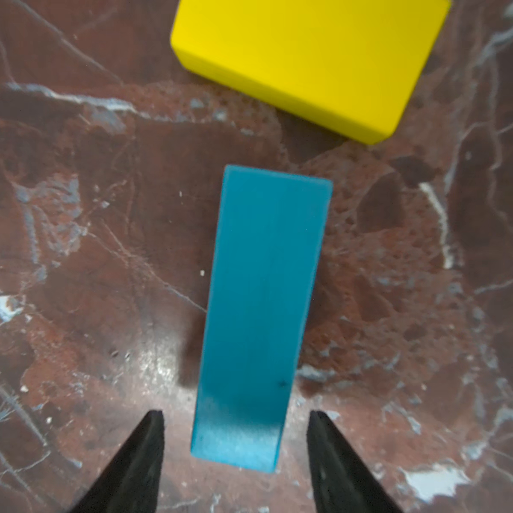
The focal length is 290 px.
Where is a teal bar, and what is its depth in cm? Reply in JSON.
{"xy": [263, 310], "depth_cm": 8.2}
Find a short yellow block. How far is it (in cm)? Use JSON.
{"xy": [312, 63], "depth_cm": 7.0}
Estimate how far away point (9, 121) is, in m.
0.095
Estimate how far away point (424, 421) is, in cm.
10.3
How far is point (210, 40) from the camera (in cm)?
7.2
